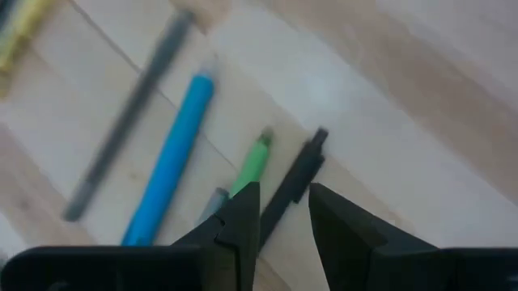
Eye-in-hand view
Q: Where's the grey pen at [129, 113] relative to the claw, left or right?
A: left
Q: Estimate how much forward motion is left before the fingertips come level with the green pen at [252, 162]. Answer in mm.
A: roughly 40 millimeters
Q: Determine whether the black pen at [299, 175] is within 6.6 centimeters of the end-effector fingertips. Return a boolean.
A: true
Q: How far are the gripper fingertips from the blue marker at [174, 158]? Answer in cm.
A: roughly 7.2 centimeters
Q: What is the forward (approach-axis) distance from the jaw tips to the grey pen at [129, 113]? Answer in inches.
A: roughly 2.6 inches
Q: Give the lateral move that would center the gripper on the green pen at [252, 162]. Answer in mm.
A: left by 15 millimeters
